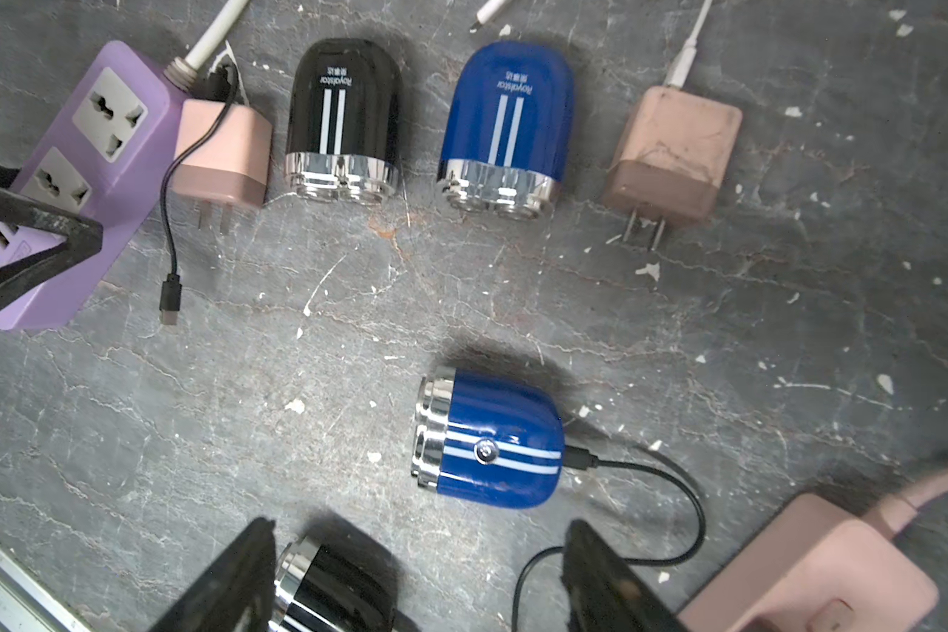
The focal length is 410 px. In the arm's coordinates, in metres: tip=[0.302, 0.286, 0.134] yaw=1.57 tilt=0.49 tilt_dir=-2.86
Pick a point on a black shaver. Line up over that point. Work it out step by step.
Black shaver: pixel (332, 608)
Where the gripper would land: (455, 425)
Error right in the picture ≈ -0.062 m
Error up in the picture ≈ -0.091 m
Picture right, in the arm's axes = (cos(yaw), sin(yaw)) = (cos(1.57), sin(1.57)) = (0.001, 1.000)
Picture up, in the arm's axes = (-sin(yaw), cos(yaw)) = (-1.000, 0.001)
Move = error right × picture right + error up × picture up = -0.062 × (0.001, 1.000) + (-0.091) × (-1.000, 0.001) = (0.091, -0.062) m
Goal = tip + move = (0.302, 0.286) + (0.091, -0.062) = (0.393, 0.224) m
Length of the move = √(0.091² + (-0.062)²) = 0.110 m
Lined up already (within 0.02 m)? 0.110 ≥ 0.02, so no
